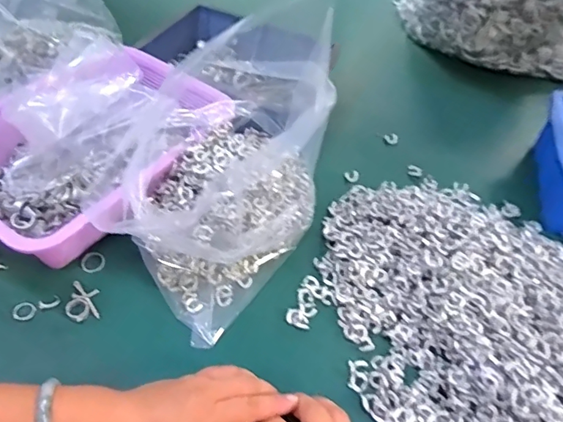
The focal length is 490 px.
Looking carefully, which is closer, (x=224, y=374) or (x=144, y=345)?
(x=224, y=374)

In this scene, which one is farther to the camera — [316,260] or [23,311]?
[316,260]

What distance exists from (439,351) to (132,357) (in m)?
0.278

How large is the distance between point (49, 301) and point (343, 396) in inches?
11.36

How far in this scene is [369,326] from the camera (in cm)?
47.8

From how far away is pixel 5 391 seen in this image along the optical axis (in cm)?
31.6

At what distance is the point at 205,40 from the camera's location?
0.749 meters

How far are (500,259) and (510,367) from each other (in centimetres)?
11.9

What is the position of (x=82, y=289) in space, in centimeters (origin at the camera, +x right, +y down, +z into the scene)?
(-19.9, 7.9, 45.4)

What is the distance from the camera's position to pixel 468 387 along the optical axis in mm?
426

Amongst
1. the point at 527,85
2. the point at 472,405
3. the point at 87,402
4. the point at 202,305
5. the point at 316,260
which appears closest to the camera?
the point at 87,402

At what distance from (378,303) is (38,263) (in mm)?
344

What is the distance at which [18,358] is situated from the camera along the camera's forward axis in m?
0.412

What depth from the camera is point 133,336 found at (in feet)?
1.430

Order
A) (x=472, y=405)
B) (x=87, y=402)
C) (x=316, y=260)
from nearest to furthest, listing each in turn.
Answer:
(x=87, y=402)
(x=472, y=405)
(x=316, y=260)

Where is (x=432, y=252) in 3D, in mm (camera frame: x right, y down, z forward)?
(142, 42, 508)

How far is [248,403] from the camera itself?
364 millimetres

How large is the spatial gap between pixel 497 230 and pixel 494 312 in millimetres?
100

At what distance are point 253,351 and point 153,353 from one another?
92mm

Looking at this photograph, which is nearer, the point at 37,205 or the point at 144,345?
the point at 144,345

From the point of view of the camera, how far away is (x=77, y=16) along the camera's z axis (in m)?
0.714

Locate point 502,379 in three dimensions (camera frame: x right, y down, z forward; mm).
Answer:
(171, 136, 421)

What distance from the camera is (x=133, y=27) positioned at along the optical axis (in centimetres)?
89.4
